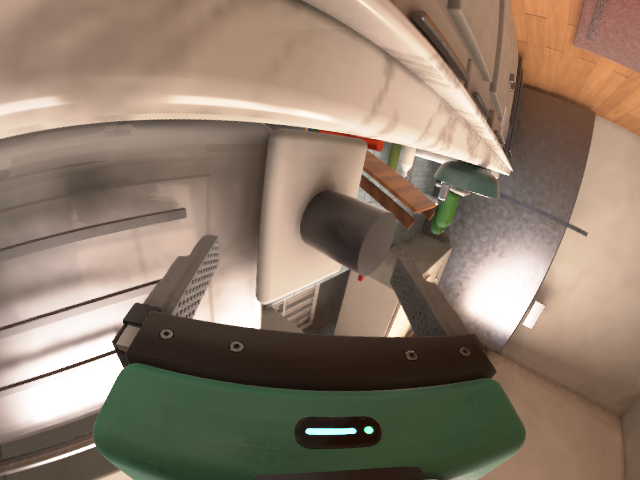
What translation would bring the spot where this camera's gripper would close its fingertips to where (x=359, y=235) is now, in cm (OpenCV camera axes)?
(3.5, -1.6, 2.7)

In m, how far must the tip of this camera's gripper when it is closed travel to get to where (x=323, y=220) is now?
0.06

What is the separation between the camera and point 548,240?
182.4cm

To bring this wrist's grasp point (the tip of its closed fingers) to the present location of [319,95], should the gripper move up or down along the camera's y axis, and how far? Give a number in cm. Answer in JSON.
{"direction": "up", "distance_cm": 7.1}

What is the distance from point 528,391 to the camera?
1941 millimetres

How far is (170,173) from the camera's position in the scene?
0.16 meters

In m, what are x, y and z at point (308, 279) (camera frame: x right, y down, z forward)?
(-0.012, 0.040, 0.273)

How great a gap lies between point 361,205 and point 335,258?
0.154 feet

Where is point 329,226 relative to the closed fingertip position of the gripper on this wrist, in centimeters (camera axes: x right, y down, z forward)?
(1.4, -2.3, 4.2)

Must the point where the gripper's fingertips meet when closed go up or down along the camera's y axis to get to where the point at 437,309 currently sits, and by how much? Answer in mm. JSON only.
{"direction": "down", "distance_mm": 21}

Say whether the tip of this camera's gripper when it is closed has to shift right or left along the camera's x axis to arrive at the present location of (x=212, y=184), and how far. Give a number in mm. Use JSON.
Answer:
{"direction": "left", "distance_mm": 73}

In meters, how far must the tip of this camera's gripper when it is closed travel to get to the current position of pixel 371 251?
0.06

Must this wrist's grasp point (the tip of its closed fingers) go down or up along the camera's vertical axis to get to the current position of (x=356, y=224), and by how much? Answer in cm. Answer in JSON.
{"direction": "up", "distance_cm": 2.4}

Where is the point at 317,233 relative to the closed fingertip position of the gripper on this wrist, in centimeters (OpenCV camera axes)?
(0.5, -1.8, 5.1)

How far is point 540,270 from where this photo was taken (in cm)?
191.4

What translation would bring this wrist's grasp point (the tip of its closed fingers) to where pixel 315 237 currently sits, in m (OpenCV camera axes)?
(0.003, -0.015, 0.054)

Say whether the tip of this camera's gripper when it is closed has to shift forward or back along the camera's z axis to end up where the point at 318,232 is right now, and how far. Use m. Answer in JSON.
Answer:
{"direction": "forward", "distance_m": 0.050}

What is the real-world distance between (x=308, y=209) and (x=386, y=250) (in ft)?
0.25

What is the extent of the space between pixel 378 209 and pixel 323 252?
2.29 inches

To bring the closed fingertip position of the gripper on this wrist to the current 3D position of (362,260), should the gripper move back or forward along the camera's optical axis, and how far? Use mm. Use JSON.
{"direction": "forward", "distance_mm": 36}
